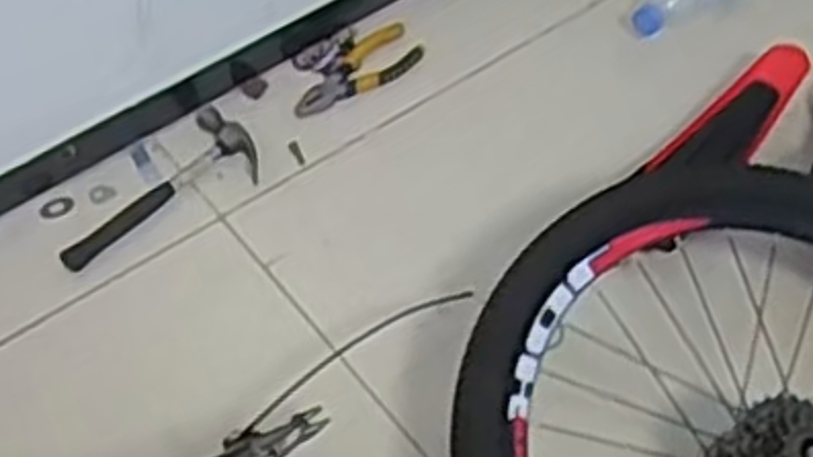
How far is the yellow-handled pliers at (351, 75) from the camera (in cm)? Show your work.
Opposite edges: (294, 108), (425, 52)
Actual size parallel to the image plane ≈ 14.9 cm
Size in the image = √((425 - 294)² + (108 - 52)²) = 142 px
Focal length ≈ 1240 px
Distance = focal length × actual size / size in the image = 1240 × 14.9 / 142 = 130.1 cm
